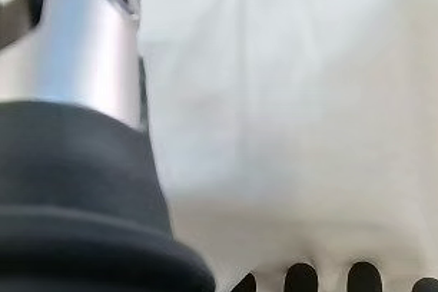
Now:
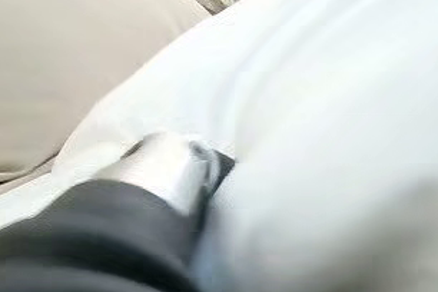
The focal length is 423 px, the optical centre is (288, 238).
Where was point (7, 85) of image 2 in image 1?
out of view
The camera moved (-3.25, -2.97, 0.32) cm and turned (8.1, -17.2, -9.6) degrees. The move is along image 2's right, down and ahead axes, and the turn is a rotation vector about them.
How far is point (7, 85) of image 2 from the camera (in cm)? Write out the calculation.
In image 1: out of view, so can't triangulate
Depth by eye ≈ 40.4 cm
